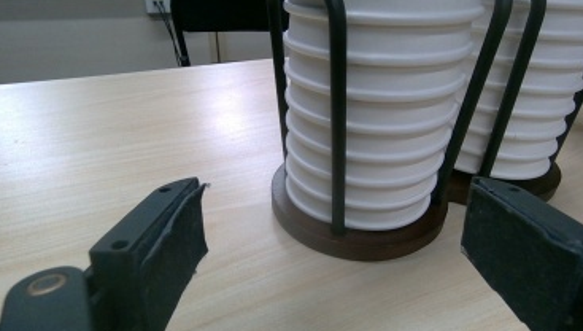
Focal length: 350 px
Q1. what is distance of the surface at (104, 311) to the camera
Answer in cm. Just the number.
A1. 6.3

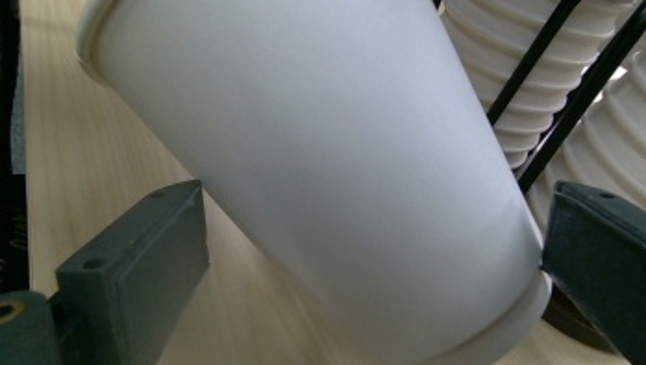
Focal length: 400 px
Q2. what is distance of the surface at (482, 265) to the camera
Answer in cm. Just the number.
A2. 8.7

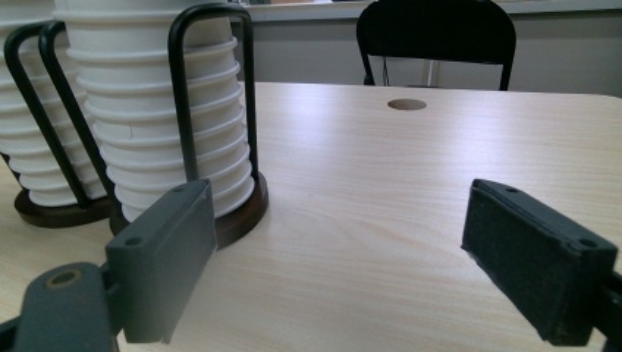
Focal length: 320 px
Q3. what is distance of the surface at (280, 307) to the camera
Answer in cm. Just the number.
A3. 15.5

